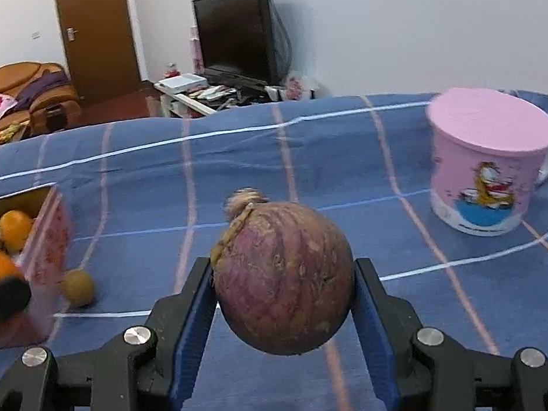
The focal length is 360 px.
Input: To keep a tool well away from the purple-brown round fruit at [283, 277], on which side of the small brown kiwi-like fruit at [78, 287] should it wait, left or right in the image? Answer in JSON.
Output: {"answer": "left"}
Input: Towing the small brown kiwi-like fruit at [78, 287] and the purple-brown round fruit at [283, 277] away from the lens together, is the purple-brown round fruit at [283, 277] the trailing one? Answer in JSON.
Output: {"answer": "yes"}
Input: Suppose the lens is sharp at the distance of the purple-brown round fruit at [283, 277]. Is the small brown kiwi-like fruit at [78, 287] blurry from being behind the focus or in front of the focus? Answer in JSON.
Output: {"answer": "behind the focus"}
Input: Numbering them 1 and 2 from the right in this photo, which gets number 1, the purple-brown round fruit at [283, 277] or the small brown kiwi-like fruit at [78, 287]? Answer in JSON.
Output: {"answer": "the purple-brown round fruit"}
